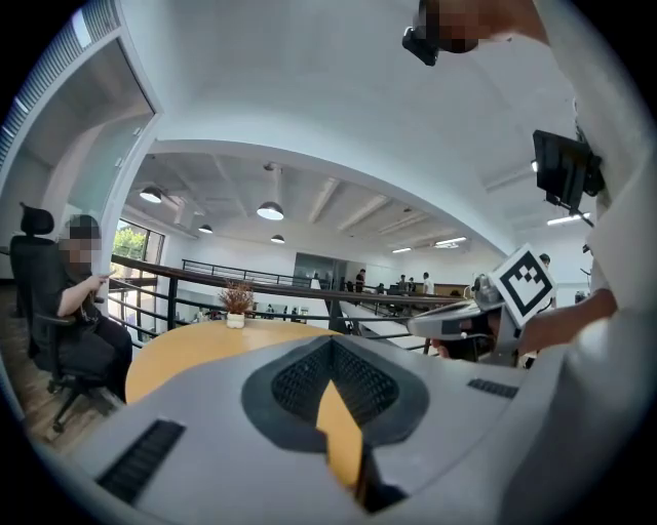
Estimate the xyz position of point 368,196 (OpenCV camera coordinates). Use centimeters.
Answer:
(106.4, -173.6, 391.7)

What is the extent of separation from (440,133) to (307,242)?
482.6 centimetres

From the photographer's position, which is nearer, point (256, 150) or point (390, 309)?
point (256, 150)

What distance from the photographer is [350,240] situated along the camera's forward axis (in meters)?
6.001

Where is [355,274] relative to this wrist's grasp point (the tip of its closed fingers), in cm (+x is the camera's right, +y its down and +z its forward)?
(107.7, 48.7, 596.5)

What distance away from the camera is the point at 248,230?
4949mm

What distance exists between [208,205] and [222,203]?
0.597 m

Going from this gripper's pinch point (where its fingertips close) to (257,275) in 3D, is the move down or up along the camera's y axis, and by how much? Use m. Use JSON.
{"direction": "down", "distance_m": 0.448}

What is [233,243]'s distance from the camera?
188.33 inches

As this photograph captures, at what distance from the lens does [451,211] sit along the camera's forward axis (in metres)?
1.596

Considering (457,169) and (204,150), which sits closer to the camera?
(204,150)

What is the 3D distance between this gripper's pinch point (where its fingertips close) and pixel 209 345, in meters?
0.614

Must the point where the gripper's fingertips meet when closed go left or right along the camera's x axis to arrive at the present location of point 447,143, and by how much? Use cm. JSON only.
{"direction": "right", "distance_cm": 184.7}

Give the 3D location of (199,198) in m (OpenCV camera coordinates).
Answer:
(-3.988, -1.939, 3.794)

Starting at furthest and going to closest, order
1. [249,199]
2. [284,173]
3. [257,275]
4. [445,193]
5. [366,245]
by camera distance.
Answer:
[366,245] → [257,275] → [249,199] → [284,173] → [445,193]

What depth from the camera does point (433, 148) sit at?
1.615m

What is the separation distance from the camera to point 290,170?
10.115 ft

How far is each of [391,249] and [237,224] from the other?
19.819ft

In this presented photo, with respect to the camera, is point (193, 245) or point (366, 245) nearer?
point (193, 245)

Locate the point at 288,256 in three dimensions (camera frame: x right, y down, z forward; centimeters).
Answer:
(-140.2, -13.9, 540.7)

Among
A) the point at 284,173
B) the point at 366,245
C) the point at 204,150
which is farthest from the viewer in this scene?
the point at 366,245

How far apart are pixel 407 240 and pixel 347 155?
4988 millimetres

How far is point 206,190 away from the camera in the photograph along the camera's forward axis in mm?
3511

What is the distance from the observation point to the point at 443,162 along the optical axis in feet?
5.462

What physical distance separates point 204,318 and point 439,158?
6987 millimetres

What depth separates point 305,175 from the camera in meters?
3.267

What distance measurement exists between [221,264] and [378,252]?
233.68 inches
